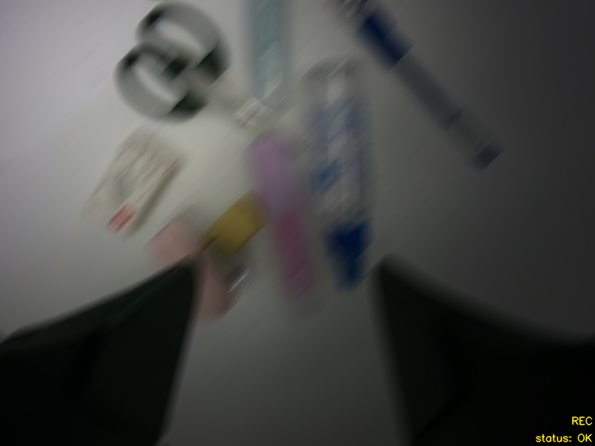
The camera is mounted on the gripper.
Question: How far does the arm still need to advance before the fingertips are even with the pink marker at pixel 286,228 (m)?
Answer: Around 0.057 metres forward.

